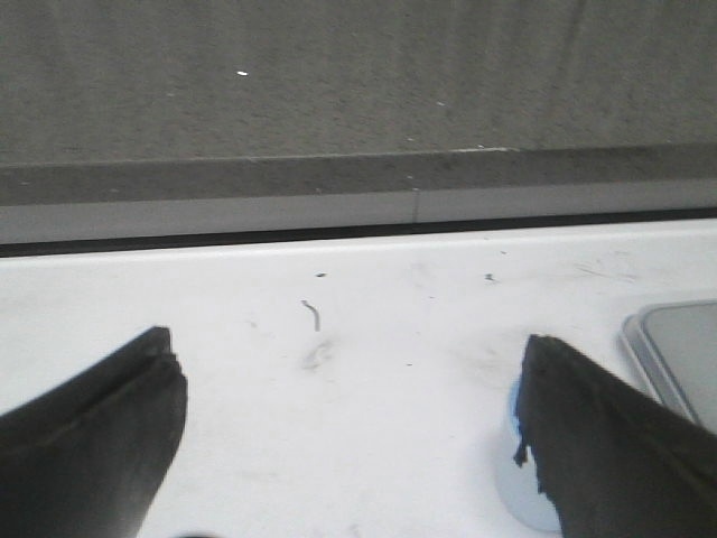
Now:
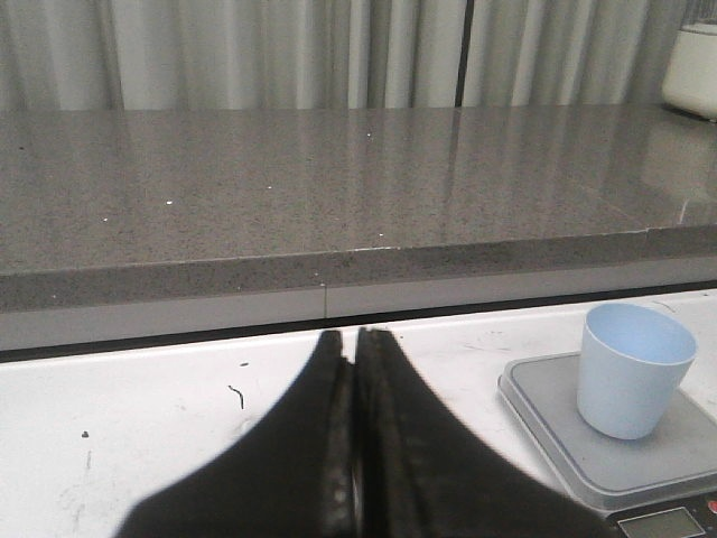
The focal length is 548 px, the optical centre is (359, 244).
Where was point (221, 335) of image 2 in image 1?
[298, 237]
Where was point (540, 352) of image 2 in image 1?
[680, 287]
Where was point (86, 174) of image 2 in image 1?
[152, 30]
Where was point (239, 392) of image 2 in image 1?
[314, 310]
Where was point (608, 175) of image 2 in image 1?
out of view
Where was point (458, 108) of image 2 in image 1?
out of view
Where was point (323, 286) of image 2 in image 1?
[416, 190]
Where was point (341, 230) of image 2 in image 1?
[443, 120]
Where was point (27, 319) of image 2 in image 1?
[92, 211]
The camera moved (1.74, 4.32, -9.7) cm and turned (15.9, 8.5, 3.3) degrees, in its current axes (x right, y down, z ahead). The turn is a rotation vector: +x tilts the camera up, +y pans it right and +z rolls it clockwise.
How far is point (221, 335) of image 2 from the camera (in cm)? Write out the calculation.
Match in image 1: (298, 237)
Lens distortion: small
Corrected for the turn = (298, 237) rotated by (-15.9, -8.5, -3.3) degrees = (214, 401)
Disparity in y = 401 − 335 = 66 px
Pixels from centre = 401 − 244 = 157 px
Depth = (focal length × move down − pixels from centre × move ahead) ÷ disparity = (548 × 4.32 − 157 × (-9.7)) ÷ 66 = (2367.36 − (-1522.9)) ÷ 66 = 3890.26 ÷ 66 = 58.9 cm
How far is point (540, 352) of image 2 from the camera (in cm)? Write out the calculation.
Match in image 1: (680, 287)
Lens distortion: small
Corrected for the turn = (680, 287) rotated by (-15.9, -8.5, -3.3) degrees = (599, 422)
Disparity in y = 422 − 352 = 70 px
Pixels from centre = 422 − 244 = 178 px
Depth = (focal length × move down − pixels from centre × move ahead) ÷ disparity = (548 × 4.32 − 178 × (-9.7)) ÷ 70 = (2367.36 − (-1726.6)) ÷ 70 = 4093.96 ÷ 70 = 58.5 cm
